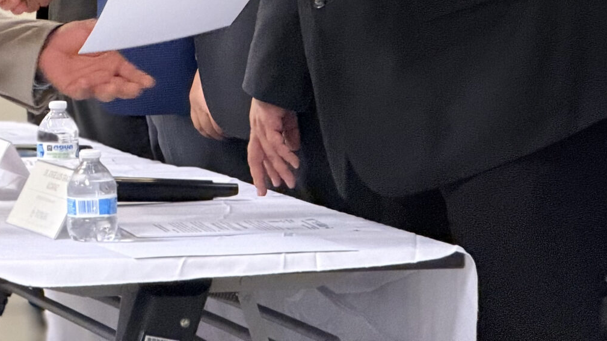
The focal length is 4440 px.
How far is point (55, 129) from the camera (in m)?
6.818
